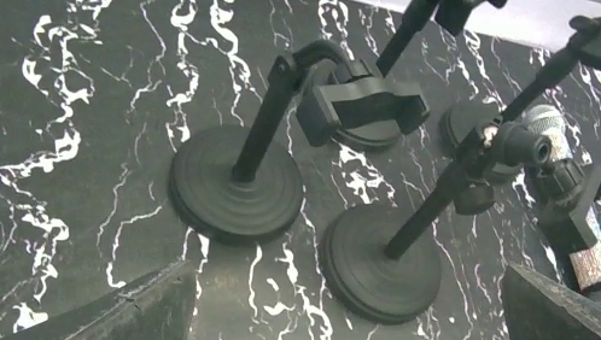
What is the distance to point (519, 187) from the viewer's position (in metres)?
0.58

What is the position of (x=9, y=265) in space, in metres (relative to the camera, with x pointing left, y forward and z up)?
(0.190, 0.359, -0.064)

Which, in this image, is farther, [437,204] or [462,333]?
[462,333]

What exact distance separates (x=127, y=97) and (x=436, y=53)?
386 mm

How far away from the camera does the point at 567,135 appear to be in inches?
26.55

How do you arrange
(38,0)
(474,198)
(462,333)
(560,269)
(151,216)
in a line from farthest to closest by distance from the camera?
1. (560,269)
2. (38,0)
3. (462,333)
4. (151,216)
5. (474,198)

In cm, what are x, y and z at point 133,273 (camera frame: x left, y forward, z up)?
(11.8, 38.3, -7.4)

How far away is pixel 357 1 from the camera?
66.5cm

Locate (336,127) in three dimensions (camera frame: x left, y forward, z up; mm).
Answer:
(-19, 267, 21)

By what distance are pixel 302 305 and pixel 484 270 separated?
0.20 meters

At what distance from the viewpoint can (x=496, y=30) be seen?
0.74m

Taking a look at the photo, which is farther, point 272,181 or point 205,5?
point 205,5

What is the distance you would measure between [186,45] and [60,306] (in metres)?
0.27

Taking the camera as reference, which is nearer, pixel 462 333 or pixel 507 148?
pixel 507 148

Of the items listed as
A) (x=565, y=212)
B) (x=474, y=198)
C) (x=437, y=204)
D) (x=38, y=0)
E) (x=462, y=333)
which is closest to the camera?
(x=565, y=212)

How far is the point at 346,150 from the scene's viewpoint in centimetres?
52.1

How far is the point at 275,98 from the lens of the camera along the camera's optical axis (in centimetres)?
35.7

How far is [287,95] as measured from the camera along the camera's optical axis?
1.157ft

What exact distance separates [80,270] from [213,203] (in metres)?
0.10

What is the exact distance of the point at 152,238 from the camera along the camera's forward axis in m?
0.40

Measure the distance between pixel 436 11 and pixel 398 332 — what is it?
272mm

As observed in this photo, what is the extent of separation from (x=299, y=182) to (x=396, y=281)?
0.12 metres

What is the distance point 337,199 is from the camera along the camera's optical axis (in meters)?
0.48
